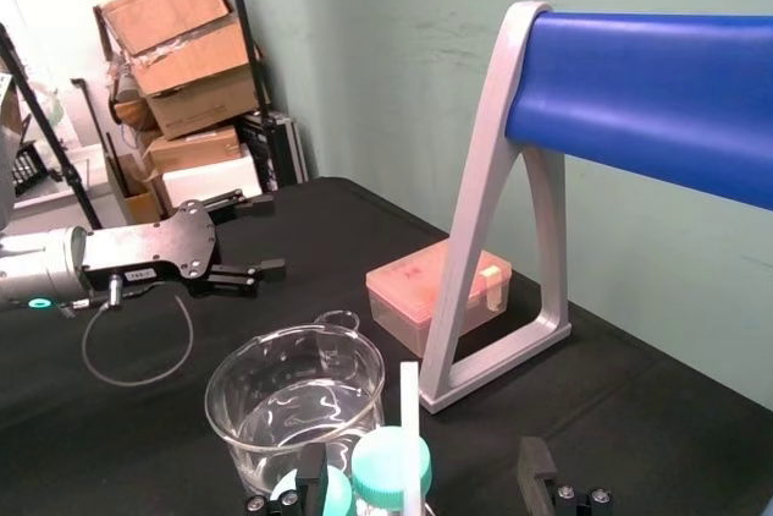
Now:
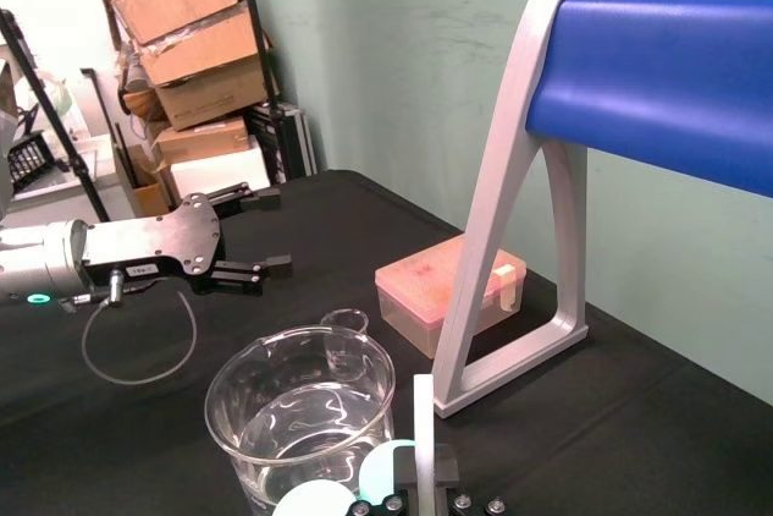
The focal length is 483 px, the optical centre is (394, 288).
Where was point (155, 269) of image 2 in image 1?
[153, 274]
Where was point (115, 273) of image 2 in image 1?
[114, 277]
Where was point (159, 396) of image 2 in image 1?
[157, 398]
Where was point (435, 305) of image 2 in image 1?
[424, 305]
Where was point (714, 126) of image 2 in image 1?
[674, 133]
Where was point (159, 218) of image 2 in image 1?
[156, 224]
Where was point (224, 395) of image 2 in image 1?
[223, 389]
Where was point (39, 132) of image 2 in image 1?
[31, 142]
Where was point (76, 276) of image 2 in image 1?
[76, 281]
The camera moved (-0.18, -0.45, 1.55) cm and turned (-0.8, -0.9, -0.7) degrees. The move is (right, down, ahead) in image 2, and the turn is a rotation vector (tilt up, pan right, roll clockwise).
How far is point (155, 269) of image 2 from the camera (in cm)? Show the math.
Match in image 1: (153, 274)
Lens distortion: small
With the camera's turn undone = (153, 274) rotated by (0.8, 0.9, 0.7) degrees = (163, 265)
Parallax in x = 163 − 155 = 8 px, too small to triangulate
Estimated depth ≈ 36.2 cm
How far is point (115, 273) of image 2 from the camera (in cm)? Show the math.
Match in image 1: (114, 277)
Lens distortion: small
With the camera's turn undone = (114, 277) rotated by (0.8, 0.9, 0.7) degrees = (124, 267)
Parallax in x = 124 − 115 = 9 px, too small to triangulate
Estimated depth ≈ 35.2 cm
